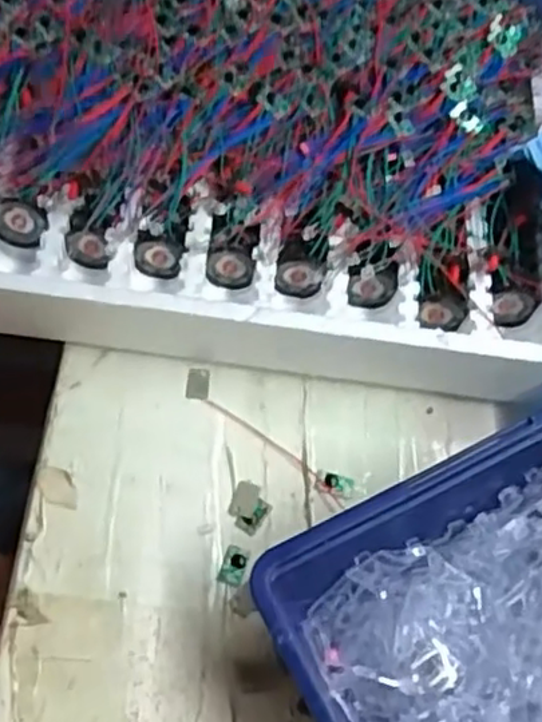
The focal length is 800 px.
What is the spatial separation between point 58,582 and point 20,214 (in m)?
0.167

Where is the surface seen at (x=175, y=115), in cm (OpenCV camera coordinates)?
(-4.7, -11.9, 39.0)

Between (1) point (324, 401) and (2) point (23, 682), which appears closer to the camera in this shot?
(2) point (23, 682)

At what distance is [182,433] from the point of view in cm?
35.8

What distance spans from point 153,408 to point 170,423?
0.036 feet

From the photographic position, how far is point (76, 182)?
0.370 meters

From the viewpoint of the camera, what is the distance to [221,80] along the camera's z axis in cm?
39.3

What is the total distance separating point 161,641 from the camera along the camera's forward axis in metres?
0.311

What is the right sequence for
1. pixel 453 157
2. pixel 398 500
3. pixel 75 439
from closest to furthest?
pixel 398 500 → pixel 75 439 → pixel 453 157

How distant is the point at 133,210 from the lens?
0.377 m

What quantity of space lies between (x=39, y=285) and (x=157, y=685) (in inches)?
6.75

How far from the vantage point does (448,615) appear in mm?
299

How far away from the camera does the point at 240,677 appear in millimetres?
308

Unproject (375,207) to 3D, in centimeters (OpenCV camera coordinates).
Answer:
(4.7, -7.1, 38.4)

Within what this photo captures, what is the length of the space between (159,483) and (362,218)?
0.507ft

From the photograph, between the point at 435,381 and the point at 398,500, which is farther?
the point at 435,381

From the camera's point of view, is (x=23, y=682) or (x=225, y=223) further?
(x=225, y=223)

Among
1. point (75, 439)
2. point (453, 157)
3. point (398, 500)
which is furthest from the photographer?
point (453, 157)

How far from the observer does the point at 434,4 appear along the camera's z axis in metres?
0.430

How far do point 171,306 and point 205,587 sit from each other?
0.388 ft

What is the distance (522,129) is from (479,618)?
24.7cm

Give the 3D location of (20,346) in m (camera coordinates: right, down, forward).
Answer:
(-0.360, -0.020, 1.126)

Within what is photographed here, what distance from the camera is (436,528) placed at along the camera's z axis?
31.5 cm
